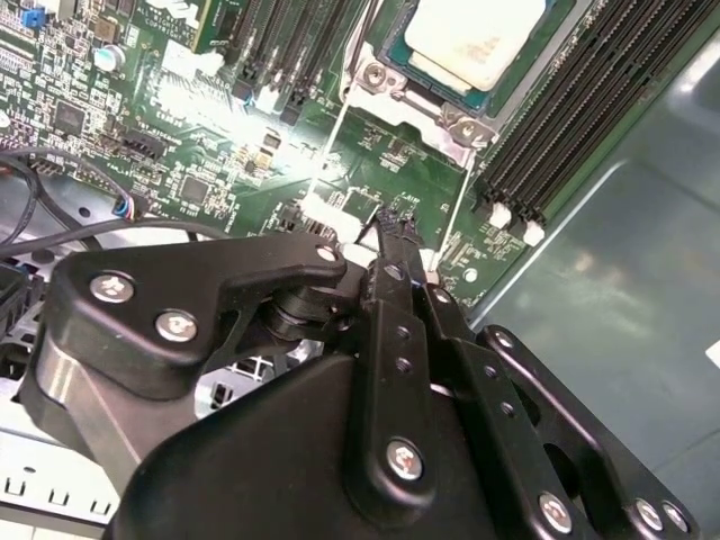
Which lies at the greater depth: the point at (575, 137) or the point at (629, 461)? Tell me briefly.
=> I'd go with the point at (575, 137).
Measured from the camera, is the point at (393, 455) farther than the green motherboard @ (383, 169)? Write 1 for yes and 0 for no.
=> 0
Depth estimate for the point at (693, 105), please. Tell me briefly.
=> The point at (693, 105) sits about 18 centimetres away.
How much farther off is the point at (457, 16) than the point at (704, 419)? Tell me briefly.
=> It's 4 centimetres farther away.
